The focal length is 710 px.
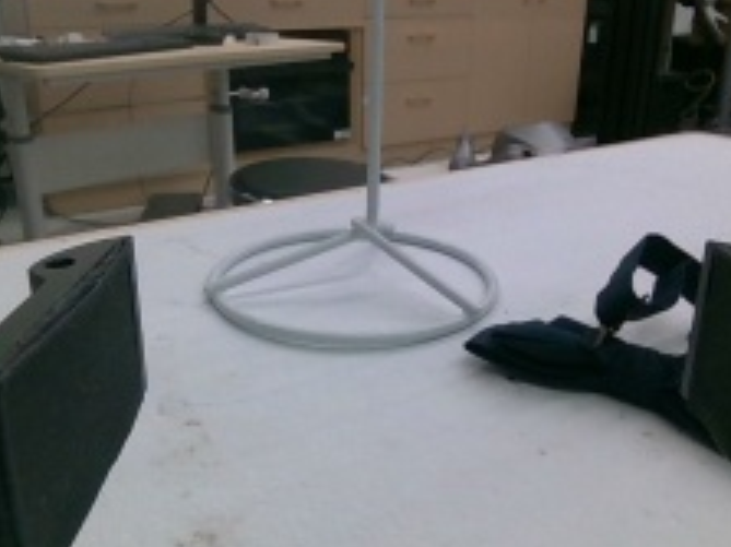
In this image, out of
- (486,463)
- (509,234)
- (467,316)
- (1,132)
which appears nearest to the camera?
(486,463)

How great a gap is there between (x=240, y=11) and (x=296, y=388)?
2.553 metres

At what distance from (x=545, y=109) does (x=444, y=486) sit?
3552mm

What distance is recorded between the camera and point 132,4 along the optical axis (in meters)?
2.373

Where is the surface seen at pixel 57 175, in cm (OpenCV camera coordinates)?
(-77.6, -24.8, 175.9)

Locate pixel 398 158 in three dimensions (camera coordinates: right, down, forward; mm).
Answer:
(145, -513, 3174)

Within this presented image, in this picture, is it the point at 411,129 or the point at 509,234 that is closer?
the point at 509,234

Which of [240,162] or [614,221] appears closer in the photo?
[614,221]

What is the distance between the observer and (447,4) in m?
3.052

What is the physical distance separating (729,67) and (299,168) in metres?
2.612

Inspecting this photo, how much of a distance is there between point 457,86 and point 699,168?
108.70 inches

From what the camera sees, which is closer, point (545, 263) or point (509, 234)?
point (545, 263)

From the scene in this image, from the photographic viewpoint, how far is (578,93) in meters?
3.619

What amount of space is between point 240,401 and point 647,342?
165 millimetres

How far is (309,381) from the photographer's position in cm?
26.2

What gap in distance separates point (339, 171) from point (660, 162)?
36.32 inches

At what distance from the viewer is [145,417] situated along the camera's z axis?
239mm

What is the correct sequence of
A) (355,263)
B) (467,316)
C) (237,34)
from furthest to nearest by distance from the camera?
(237,34) → (355,263) → (467,316)

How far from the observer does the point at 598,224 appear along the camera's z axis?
0.434m

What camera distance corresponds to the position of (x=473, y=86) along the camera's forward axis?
10.707 ft

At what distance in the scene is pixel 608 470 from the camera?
21.7 centimetres

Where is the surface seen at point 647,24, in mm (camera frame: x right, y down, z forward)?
(860, -761, 2162)

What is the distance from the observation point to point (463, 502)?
0.664 feet
